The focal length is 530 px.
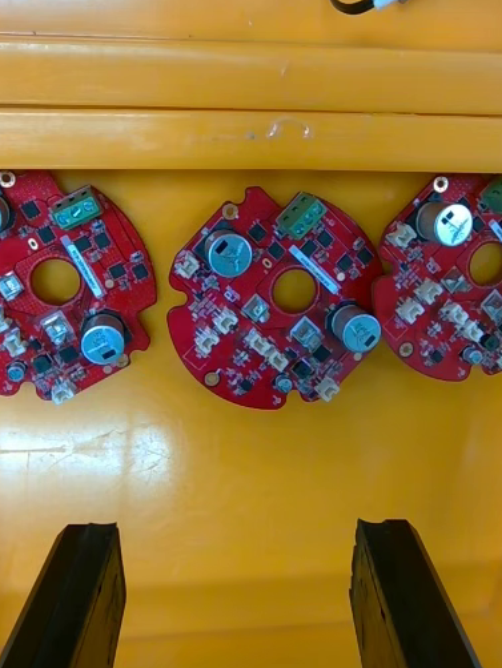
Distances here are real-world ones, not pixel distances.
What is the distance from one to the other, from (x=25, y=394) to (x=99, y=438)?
3.9 centimetres

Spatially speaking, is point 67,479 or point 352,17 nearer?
point 352,17

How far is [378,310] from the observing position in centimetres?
21.5

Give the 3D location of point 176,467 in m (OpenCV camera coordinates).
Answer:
(-0.036, 0.064, 0.257)

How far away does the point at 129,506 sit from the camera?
264mm

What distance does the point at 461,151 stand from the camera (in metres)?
0.140

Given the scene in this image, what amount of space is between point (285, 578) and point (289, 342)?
15.1 centimetres

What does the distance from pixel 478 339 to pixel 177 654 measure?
0.769 feet

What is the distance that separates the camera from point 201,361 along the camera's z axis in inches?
8.55

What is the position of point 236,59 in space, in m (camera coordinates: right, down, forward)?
(-0.004, -0.069, 0.125)

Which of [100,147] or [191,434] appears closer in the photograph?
[100,147]

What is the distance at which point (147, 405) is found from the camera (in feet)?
0.787

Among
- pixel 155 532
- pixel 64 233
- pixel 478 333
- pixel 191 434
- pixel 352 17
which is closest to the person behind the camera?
pixel 352 17

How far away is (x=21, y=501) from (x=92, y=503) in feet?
0.110

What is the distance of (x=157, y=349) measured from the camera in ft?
0.749

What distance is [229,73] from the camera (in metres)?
0.126

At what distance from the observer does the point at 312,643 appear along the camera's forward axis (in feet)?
1.015

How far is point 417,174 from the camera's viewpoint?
0.206 m

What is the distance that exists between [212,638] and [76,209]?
0.251 metres

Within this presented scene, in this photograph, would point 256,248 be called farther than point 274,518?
No

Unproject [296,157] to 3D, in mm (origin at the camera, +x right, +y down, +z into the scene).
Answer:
(12, -47, 137)

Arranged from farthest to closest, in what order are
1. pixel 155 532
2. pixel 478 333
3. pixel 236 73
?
pixel 155 532 > pixel 478 333 > pixel 236 73

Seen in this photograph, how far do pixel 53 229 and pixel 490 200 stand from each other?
0.567 ft
